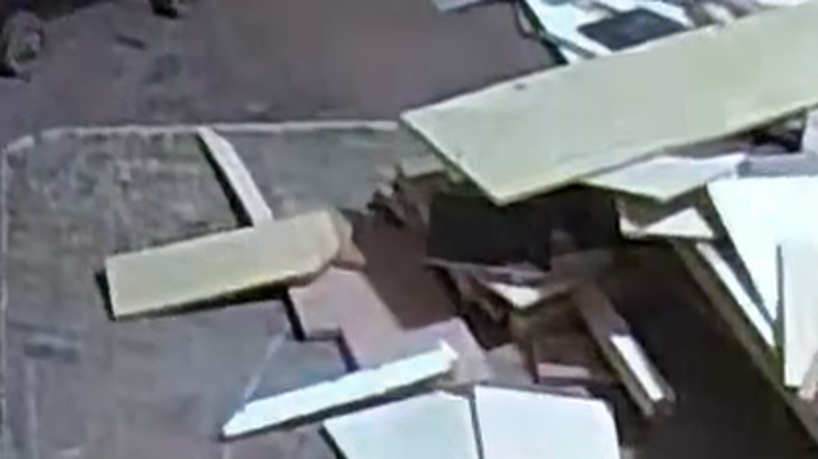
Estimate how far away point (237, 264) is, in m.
1.127
